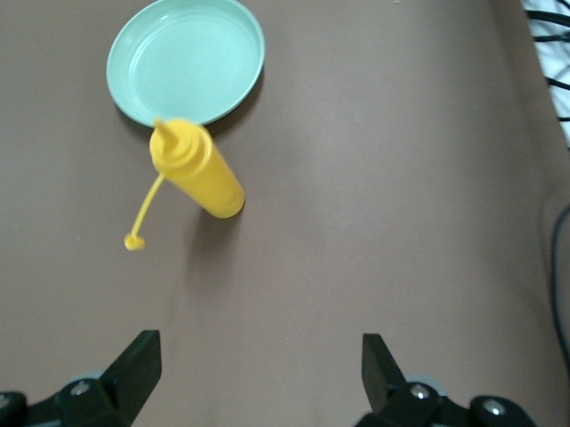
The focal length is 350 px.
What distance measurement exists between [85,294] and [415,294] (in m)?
0.356

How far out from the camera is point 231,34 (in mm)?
444

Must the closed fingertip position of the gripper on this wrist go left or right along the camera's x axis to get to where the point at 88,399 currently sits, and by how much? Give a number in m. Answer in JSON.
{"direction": "left", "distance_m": 0.046}

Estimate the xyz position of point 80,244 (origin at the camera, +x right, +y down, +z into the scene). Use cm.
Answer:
(-24.1, 3.4, 39.8)

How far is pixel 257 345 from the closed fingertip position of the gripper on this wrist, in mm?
199

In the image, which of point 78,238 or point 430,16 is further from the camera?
point 430,16

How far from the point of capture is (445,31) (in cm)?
42.3

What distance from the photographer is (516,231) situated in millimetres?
354

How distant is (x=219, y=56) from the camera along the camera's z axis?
1.440 ft

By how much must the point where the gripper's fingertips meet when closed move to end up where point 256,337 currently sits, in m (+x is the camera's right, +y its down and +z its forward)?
(-0.020, 0.065, 0.186)

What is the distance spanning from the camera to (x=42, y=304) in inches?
15.13

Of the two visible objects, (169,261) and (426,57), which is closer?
(169,261)

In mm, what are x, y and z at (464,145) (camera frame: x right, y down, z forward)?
(198, -78, 383)

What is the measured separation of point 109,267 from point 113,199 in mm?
81

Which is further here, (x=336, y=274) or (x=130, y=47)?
(x=130, y=47)

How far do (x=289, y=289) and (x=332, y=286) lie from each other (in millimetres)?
45

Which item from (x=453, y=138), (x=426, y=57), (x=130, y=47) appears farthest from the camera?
(x=130, y=47)

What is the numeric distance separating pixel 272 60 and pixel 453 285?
0.338m

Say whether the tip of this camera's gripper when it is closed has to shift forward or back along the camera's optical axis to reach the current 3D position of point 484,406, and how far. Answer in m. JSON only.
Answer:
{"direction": "back", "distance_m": 0.068}

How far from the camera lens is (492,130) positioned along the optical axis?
38.4 cm

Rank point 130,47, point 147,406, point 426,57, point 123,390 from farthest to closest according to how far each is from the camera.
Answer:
point 130,47 → point 426,57 → point 147,406 → point 123,390

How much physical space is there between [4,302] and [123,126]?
0.244 meters

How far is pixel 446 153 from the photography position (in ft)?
1.255

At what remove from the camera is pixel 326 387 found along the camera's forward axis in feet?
1.091

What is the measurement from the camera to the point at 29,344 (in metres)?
0.374

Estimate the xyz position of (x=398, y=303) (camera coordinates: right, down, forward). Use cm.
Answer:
(11.2, 9.0, 34.7)

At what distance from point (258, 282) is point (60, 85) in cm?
38.2
